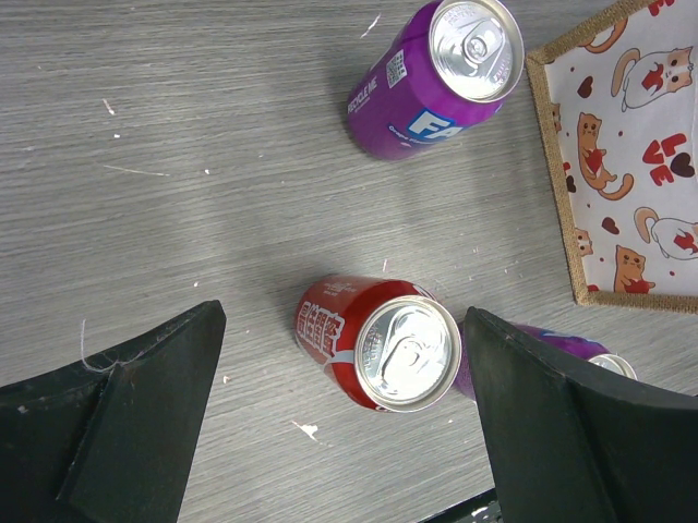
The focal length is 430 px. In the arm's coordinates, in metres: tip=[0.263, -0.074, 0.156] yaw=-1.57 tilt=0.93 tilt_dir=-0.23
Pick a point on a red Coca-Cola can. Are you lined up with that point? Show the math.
Red Coca-Cola can: pixel (382, 337)
Going straight down, the gripper lands at: (278, 291)
Error right in the image ~ 0.029 m
Error up in the image ~ -0.015 m
Image right, in the arm's axes = (cos(yaw), sin(yaw)) = (cos(-1.57), sin(-1.57)) = (0.001, -1.000)
Image up, in the arm's axes = (-sin(yaw), cos(yaw)) = (1.000, 0.001)
Move = error right * image right + error up * image up = 0.029 * (0.001, -1.000) + (-0.015) * (1.000, 0.001) = (-0.015, -0.029) m
New position = tip + move = (0.263, -0.074) + (-0.015, -0.029) = (0.248, -0.103) m
Length of the move = sqrt((-0.015)**2 + (-0.029)**2) = 0.033 m
Lined up (within 0.02 m)? 0.033 >= 0.02, so no
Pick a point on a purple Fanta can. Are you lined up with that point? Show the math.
Purple Fanta can: pixel (444, 76)
Going straight down, the gripper lands at: (278, 291)
Error right in the image ~ 0.059 m
Error up in the image ~ 0.108 m
Image right, in the arm's axes = (cos(yaw), sin(yaw)) = (cos(-1.57), sin(-1.57)) = (0.001, -1.000)
Image up, in the arm's axes = (-sin(yaw), cos(yaw)) = (1.000, 0.001)
Move = error right * image right + error up * image up = 0.059 * (0.001, -1.000) + 0.108 * (1.000, 0.001) = (0.108, -0.059) m
New position = tip + move = (0.263, -0.074) + (0.108, -0.059) = (0.371, -0.133) m
Length of the move = sqrt(0.108**2 + (-0.059)**2) = 0.123 m
Lined up (within 0.02 m)? 0.123 >= 0.02, so no
